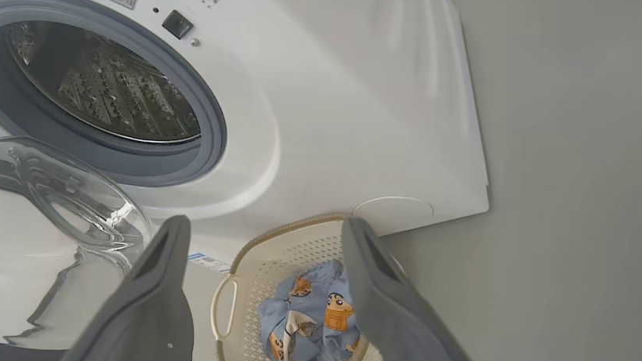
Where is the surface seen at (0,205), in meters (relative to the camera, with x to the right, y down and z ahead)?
(-0.336, 0.025, 0.353)

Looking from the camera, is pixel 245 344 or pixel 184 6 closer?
pixel 184 6

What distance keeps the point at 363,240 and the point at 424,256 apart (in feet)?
1.767

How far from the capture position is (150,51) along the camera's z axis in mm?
367

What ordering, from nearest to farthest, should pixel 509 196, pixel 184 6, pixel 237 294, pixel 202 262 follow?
pixel 184 6
pixel 509 196
pixel 237 294
pixel 202 262

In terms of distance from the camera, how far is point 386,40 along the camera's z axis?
1.479 ft

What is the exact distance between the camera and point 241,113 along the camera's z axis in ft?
1.438

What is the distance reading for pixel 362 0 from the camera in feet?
1.419

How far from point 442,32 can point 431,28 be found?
47 mm

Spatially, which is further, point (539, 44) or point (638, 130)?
point (539, 44)

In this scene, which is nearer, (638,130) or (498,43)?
(638,130)

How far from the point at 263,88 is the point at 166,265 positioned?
1.040ft

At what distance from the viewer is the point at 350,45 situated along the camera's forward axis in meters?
0.376

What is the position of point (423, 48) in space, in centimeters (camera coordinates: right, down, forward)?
(13.4, -17.7, 55.4)

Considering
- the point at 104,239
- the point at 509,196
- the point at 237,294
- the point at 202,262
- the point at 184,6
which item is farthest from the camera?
the point at 202,262

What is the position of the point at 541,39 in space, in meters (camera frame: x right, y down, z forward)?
(0.338, -0.219, 0.667)

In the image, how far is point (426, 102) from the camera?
48.9 cm

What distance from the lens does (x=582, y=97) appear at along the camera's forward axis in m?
0.578

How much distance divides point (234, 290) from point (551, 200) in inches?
19.11

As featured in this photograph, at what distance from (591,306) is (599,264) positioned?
4.9 centimetres

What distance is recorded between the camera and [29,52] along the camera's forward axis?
516 millimetres

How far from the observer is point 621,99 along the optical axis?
21.43 inches

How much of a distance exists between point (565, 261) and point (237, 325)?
1.549ft
